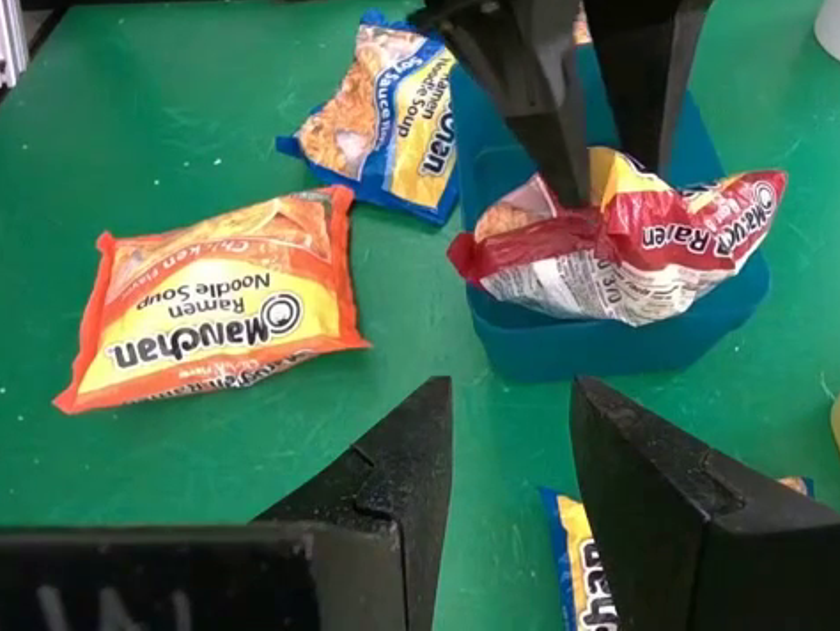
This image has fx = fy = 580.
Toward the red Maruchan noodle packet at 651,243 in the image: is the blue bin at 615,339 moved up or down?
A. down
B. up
B.
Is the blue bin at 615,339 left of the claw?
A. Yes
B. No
B.
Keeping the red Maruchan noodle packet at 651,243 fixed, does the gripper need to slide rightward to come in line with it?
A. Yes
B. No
A.
